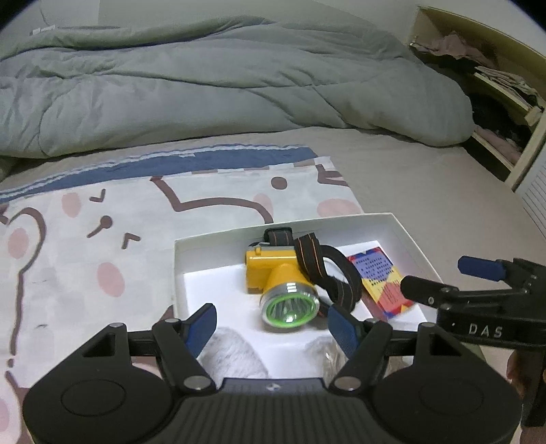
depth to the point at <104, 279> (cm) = 23.3
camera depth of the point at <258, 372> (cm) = 17.3
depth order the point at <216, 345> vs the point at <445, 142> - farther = point at <445, 142>
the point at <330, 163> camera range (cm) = 39.7
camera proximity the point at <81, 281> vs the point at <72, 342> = point at <72, 342>
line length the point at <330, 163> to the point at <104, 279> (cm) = 36.7
